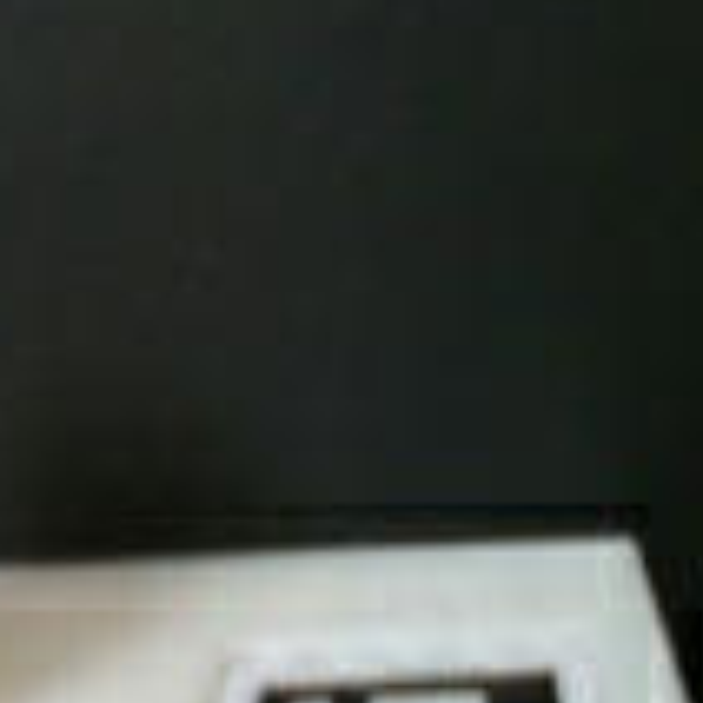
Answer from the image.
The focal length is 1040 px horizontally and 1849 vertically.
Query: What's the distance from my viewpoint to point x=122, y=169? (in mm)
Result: About 87 mm.
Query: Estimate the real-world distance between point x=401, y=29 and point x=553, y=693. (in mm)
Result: About 33 mm.
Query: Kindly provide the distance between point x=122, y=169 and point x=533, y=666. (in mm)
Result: About 40 mm.
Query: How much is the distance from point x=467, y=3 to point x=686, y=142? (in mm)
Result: About 19 mm.
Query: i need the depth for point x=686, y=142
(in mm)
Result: About 83 mm.
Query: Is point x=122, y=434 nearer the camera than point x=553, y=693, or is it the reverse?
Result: Point x=553, y=693.
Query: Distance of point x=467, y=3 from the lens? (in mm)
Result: About 83 mm.
